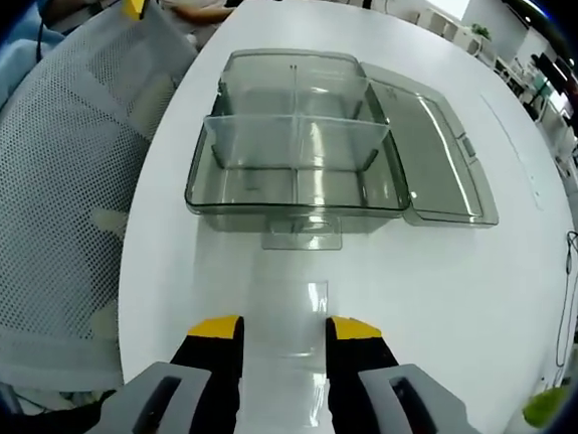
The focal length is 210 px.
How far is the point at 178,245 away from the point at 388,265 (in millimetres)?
148

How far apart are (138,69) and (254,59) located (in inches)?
6.54

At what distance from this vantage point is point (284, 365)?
0.110 meters

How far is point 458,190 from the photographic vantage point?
0.131m

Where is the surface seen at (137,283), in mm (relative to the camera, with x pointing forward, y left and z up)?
(122, 112, -48)

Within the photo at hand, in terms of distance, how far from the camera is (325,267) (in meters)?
0.134

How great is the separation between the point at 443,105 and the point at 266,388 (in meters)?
0.309

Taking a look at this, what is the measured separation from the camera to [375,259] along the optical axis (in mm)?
136

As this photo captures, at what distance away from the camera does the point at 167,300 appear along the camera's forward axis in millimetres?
120

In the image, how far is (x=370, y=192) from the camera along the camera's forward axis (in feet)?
0.464

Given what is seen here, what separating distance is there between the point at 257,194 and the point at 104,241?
162mm

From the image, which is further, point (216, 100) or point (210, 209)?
point (216, 100)

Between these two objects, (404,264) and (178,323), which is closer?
(178,323)

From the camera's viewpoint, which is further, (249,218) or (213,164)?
(213,164)

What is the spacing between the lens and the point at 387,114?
0.488ft

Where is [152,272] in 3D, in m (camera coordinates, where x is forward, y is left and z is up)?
(0.126, 0.098, -0.039)

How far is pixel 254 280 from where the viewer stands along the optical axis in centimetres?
12.9

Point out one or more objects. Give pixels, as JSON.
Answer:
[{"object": "mesh chair", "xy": [54, 208]}]
